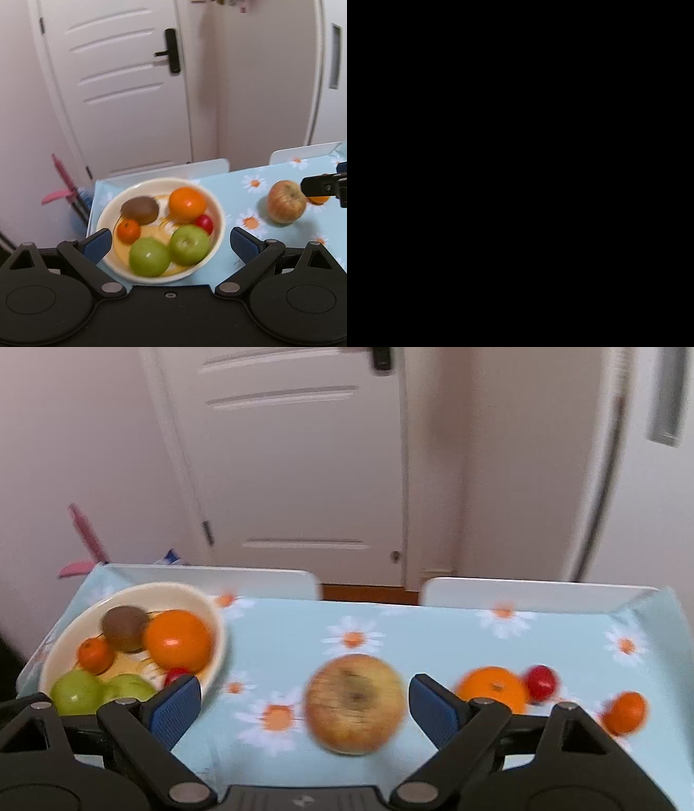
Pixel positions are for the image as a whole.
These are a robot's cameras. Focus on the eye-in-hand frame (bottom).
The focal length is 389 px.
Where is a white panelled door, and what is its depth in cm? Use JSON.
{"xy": [297, 449], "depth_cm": 119.7}
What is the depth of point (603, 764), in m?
0.053
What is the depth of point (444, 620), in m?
0.353
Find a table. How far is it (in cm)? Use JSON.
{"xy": [453, 633], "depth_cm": 34.1}
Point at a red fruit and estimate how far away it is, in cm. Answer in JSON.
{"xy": [542, 682], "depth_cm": 26.1}
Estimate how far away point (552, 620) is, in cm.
32.9
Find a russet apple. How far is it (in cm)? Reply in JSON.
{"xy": [354, 704], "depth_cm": 24.3}
